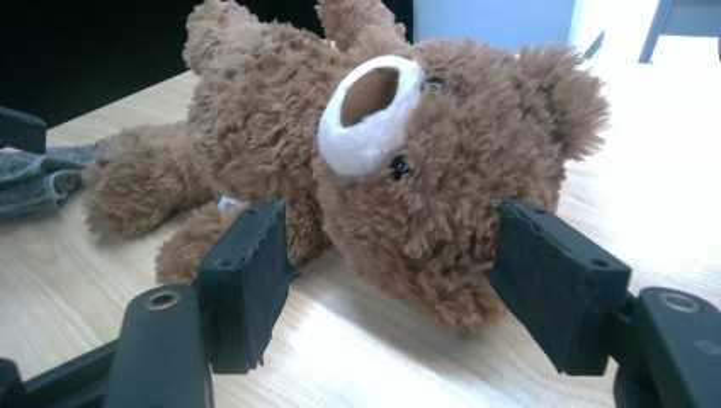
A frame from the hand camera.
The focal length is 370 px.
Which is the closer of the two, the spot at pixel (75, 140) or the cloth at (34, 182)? The cloth at (34, 182)
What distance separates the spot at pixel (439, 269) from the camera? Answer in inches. 6.3 inches
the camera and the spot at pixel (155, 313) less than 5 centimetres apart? No
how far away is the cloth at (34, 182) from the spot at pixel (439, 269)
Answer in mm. 347 millimetres
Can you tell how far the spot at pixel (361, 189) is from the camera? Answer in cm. 16.6 centimetres
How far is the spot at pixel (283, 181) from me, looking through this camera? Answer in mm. 216 millimetres
